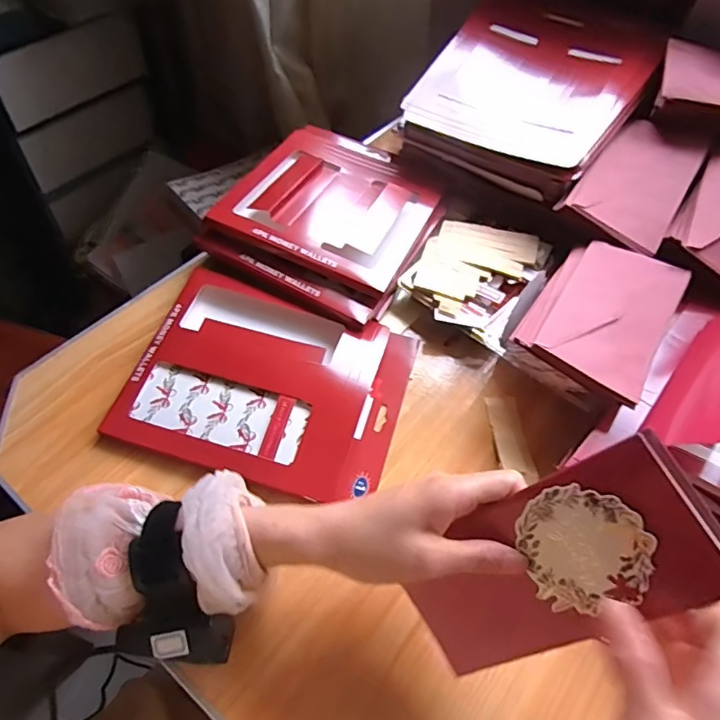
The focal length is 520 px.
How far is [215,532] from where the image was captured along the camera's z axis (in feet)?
0.957

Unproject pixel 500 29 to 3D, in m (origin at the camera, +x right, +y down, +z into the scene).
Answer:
(0.166, -0.389, 0.679)

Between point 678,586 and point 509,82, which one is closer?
point 678,586

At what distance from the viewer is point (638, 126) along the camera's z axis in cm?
60.3

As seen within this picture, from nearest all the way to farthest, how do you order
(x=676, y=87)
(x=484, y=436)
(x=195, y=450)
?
(x=195, y=450), (x=484, y=436), (x=676, y=87)

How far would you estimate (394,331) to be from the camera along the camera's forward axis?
534mm

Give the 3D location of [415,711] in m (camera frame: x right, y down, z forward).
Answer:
(0.038, 0.240, 0.333)

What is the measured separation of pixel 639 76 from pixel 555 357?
380 mm

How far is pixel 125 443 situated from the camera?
42.1 centimetres

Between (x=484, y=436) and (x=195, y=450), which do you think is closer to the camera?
(x=195, y=450)

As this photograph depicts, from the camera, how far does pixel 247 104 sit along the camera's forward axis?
1232mm

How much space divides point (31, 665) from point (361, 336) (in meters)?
0.888

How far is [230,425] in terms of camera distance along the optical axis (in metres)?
0.427

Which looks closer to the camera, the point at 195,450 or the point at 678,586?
the point at 678,586

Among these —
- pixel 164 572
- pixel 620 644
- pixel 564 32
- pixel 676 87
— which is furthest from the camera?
pixel 564 32

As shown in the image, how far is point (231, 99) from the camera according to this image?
3.990ft

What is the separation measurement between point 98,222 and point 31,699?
98.4 centimetres

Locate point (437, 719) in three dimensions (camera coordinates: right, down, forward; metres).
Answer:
(0.053, 0.244, 0.332)

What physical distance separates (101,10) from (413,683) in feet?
3.619

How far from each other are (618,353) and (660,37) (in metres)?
0.423

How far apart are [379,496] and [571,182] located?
0.419m

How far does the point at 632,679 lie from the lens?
0.238m

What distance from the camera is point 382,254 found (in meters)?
0.528
